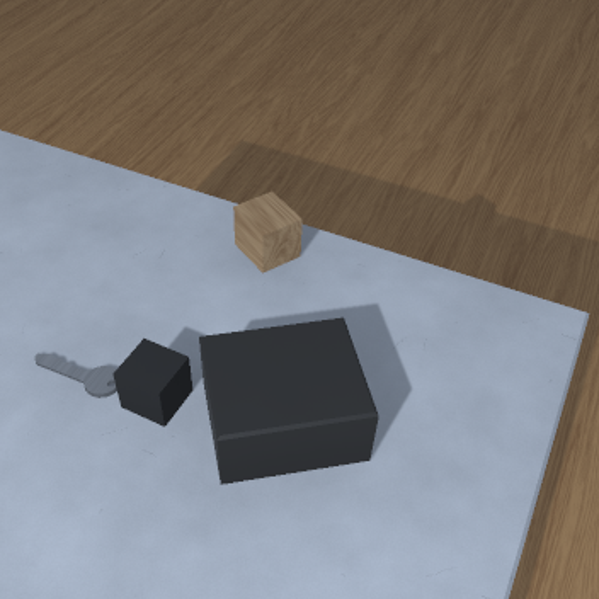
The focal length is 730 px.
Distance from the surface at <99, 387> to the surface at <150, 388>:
4 centimetres
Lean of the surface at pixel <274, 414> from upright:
90 degrees
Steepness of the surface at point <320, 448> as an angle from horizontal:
90 degrees
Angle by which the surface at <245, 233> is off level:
89 degrees
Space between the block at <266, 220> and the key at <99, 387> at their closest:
11 centimetres
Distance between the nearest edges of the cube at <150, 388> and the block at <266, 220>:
9 centimetres
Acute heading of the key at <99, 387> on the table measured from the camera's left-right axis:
15 degrees
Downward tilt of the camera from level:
44 degrees
